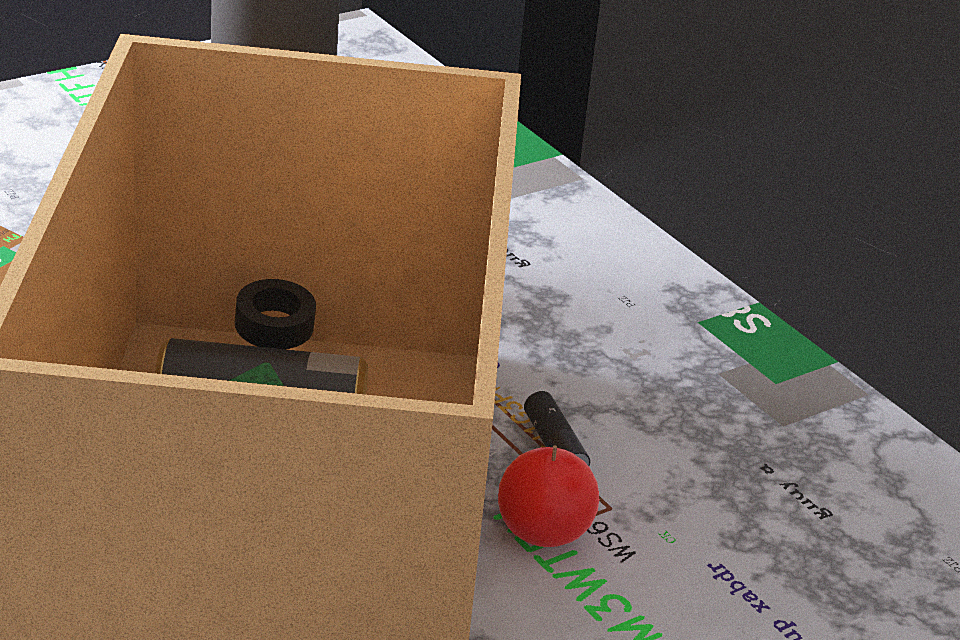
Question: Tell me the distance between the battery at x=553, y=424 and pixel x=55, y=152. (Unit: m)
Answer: 0.52 m

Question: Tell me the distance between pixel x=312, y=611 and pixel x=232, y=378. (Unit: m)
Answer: 0.27 m

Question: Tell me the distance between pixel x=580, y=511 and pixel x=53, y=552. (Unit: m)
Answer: 0.33 m

